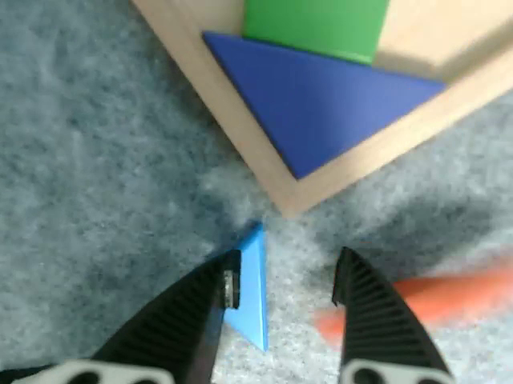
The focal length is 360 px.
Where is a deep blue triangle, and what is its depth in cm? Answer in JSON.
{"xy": [317, 104], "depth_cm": 9.9}
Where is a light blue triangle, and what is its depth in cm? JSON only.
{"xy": [248, 320], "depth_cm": 13.1}
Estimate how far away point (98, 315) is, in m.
0.136
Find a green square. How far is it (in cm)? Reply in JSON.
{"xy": [339, 28], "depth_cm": 9.2}
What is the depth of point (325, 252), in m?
0.127
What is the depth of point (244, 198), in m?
0.119
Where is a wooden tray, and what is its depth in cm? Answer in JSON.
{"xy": [454, 42], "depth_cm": 9.9}
